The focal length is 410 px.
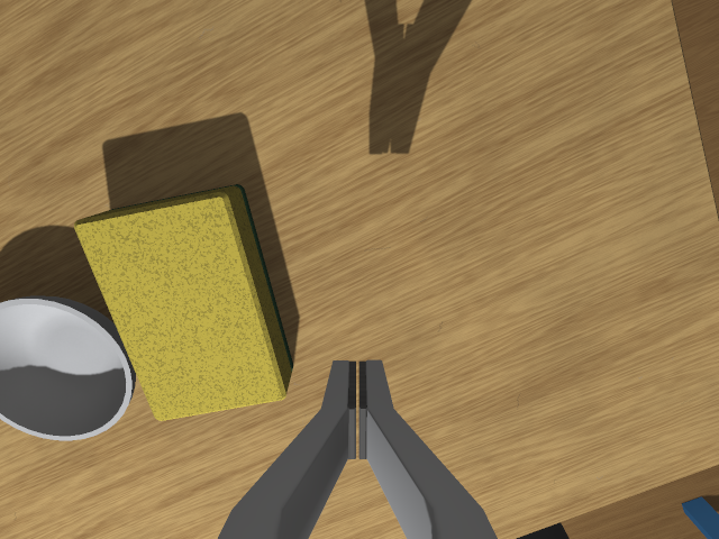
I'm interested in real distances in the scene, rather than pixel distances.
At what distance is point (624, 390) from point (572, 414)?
34mm

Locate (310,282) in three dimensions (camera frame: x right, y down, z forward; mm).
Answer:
(-27, 7, 223)

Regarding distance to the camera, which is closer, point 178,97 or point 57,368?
point 178,97

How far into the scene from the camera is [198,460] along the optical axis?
0.852 ft

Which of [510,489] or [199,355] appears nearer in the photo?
[199,355]

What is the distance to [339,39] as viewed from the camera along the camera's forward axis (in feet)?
0.609

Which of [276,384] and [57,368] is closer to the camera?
[276,384]

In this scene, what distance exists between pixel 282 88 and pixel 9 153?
0.138 meters

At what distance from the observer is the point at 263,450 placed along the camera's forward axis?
10.15 inches

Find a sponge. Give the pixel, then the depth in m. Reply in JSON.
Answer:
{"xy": [191, 301], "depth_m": 0.192}

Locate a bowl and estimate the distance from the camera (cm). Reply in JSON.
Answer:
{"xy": [61, 368], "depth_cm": 23.2}

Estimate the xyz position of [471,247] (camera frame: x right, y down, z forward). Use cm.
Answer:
(6.0, -1.2, 21.8)

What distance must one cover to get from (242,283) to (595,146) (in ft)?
0.609

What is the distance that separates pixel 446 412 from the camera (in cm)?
25.1

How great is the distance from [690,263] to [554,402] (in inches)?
4.27

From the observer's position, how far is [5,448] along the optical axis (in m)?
0.254

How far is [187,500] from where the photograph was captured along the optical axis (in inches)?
10.62

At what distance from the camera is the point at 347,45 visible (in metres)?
0.186

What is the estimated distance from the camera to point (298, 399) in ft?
0.808
